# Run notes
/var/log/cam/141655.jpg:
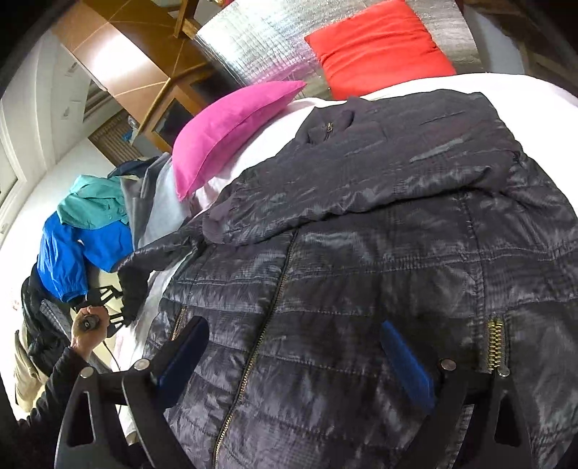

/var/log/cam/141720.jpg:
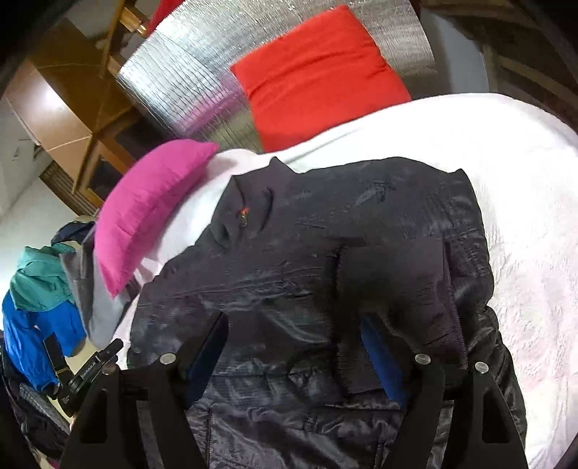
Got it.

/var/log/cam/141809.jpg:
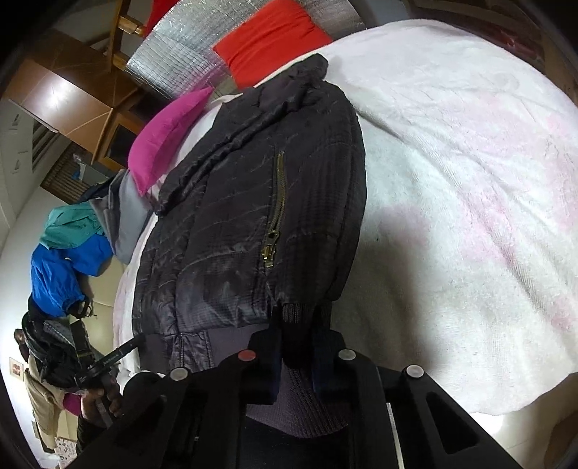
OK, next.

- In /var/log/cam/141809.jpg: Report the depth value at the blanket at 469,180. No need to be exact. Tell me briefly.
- Maybe 0.12 m.
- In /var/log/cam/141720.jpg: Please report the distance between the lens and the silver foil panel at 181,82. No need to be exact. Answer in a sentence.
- I'd say 0.53 m.
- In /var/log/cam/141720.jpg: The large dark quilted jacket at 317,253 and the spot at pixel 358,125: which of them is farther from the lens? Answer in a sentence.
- The spot at pixel 358,125 is more distant.
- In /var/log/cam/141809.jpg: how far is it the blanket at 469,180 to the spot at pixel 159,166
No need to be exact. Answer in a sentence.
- My estimate is 0.76 m.
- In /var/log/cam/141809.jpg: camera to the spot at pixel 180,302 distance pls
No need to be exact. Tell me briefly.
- 0.23 m from the camera.
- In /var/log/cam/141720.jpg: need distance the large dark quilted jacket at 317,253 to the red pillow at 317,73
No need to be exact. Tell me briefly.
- Somewhere around 0.47 m.
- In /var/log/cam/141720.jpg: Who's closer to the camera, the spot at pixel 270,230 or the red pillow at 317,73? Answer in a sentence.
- The spot at pixel 270,230 is the nearer one.
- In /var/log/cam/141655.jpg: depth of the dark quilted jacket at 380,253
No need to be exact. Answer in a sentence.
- The dark quilted jacket at 380,253 sits about 0.15 m away.
